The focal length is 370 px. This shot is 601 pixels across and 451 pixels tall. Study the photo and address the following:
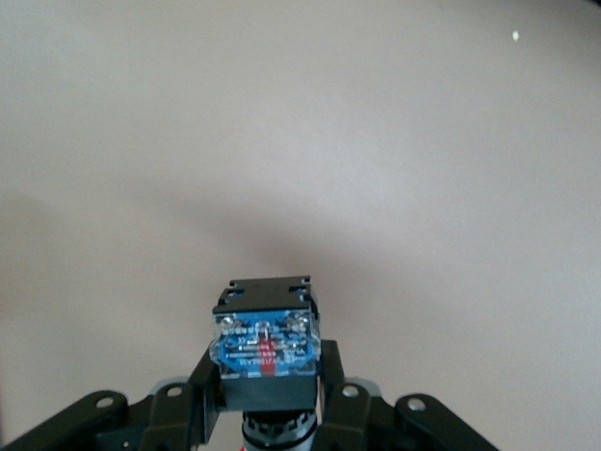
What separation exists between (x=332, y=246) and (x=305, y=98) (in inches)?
6.23

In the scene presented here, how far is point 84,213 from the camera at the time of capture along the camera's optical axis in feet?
1.362

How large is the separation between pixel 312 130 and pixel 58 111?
0.280 meters

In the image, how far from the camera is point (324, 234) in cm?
40.2

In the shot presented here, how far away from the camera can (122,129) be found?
404mm

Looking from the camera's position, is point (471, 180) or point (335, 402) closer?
point (335, 402)

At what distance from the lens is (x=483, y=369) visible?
406 mm

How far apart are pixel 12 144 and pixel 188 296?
10.23 inches

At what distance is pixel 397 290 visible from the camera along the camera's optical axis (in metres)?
0.404

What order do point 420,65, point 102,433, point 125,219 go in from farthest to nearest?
point 125,219, point 420,65, point 102,433

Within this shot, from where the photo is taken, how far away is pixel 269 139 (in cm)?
39.6

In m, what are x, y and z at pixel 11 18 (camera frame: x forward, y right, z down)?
(0.399, -0.311, -0.222)

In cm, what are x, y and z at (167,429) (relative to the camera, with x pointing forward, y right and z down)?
(9.0, -3.3, 5.0)

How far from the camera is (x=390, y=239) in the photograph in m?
0.399

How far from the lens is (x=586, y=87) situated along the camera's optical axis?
37.2 cm

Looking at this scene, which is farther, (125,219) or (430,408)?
(125,219)

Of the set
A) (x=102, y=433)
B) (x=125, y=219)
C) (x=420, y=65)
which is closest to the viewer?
(x=102, y=433)

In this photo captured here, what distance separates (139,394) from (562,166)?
53.0 cm

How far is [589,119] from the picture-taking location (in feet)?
1.231

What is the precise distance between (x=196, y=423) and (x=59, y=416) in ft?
0.126

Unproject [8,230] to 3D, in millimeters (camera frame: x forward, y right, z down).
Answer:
(422, -334, 6)

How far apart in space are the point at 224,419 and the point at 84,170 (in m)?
0.325
